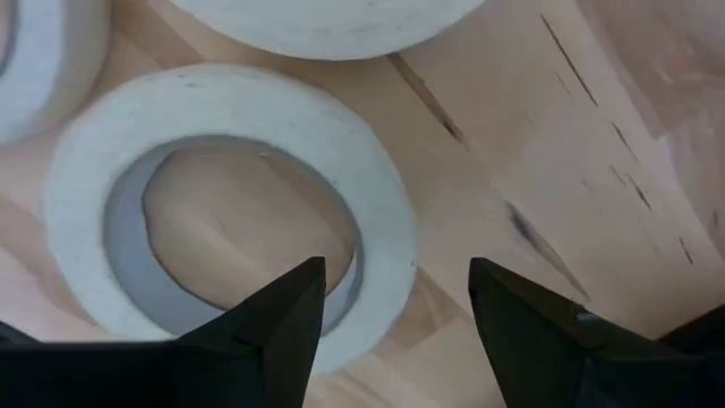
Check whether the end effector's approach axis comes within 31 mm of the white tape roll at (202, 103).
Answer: No
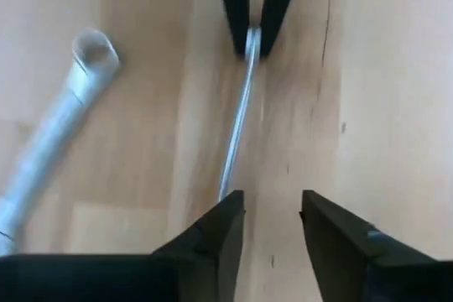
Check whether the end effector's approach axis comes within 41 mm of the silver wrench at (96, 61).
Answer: No
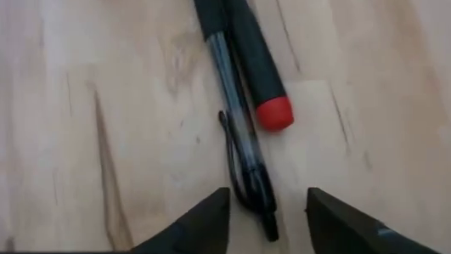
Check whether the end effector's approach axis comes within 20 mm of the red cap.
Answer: No
